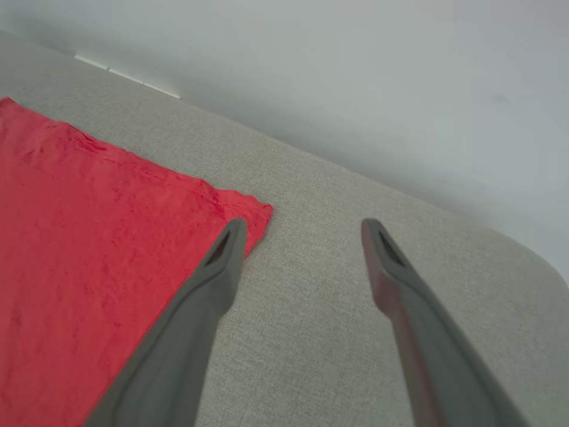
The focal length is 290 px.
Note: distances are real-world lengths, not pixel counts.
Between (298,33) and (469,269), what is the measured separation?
36.0 cm

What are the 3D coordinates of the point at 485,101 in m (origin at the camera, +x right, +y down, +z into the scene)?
(0.248, -0.139, 0.337)

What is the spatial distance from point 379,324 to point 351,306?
0.103ft

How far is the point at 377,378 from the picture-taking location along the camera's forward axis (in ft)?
0.820

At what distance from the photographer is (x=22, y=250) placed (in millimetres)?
262

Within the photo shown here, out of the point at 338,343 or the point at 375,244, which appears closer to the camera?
the point at 375,244

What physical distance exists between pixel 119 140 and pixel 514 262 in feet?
1.579

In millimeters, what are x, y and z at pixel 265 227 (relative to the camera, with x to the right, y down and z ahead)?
(-19, 14, 296)

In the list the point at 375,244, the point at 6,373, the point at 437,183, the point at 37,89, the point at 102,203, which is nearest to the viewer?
the point at 375,244

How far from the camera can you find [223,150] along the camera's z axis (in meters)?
0.337

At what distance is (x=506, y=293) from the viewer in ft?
0.996

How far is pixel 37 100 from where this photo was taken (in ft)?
1.114

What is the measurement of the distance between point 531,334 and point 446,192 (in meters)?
0.269

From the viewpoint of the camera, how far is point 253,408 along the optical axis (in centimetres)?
23.1

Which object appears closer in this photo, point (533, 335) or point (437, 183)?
point (533, 335)

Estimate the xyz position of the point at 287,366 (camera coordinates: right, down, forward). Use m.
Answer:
(0.003, 0.130, 0.245)

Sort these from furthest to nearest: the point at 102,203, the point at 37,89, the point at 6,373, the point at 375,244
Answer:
the point at 37,89
the point at 102,203
the point at 6,373
the point at 375,244

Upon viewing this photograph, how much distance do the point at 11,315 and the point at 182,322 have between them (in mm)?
273

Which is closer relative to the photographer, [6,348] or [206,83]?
[6,348]

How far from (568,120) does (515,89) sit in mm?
75

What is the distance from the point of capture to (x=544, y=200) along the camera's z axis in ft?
1.370

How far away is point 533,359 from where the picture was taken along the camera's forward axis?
0.278 m

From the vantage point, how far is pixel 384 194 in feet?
1.109
